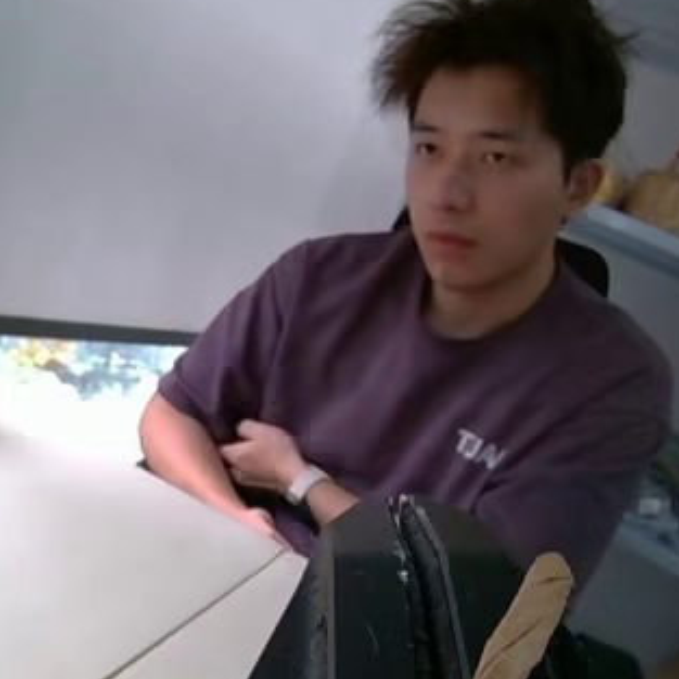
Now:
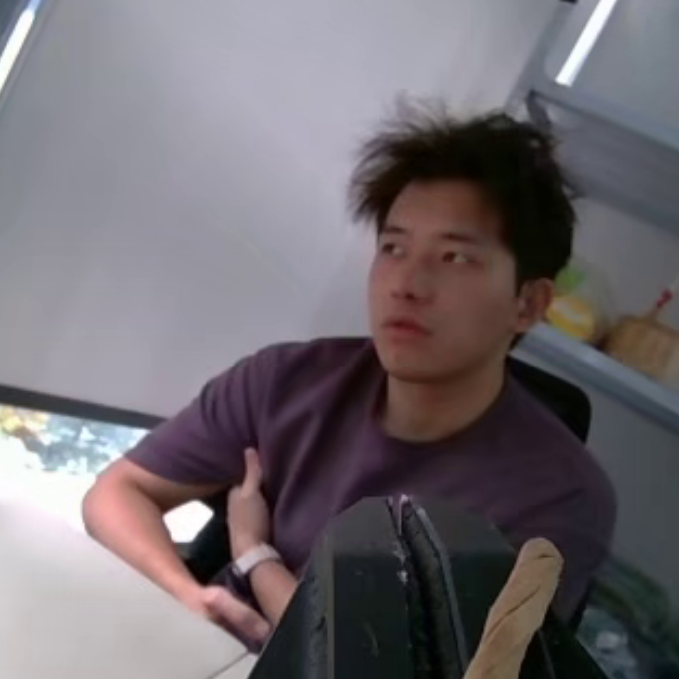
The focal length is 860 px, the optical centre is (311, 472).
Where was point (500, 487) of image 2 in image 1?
[522, 362]
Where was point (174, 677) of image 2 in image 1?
[213, 580]
